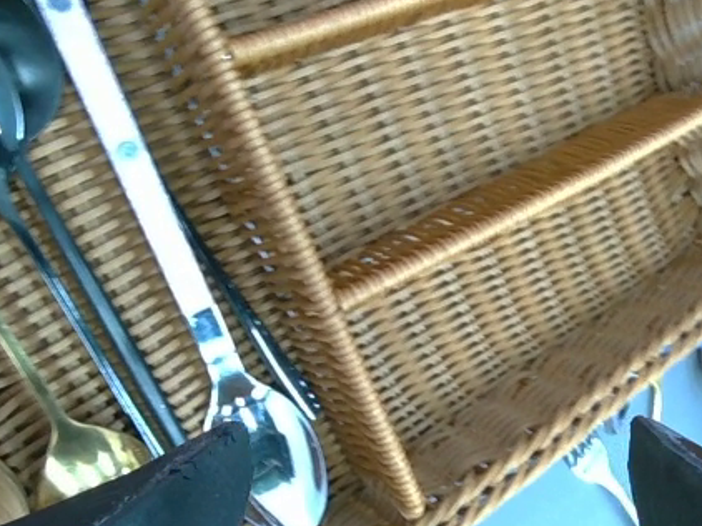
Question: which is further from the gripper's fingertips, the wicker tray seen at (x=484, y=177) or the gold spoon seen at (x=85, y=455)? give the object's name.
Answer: the wicker tray

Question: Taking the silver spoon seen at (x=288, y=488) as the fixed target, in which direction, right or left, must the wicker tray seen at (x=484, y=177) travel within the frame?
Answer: left

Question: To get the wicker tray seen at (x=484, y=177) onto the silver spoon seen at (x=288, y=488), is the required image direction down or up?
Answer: down

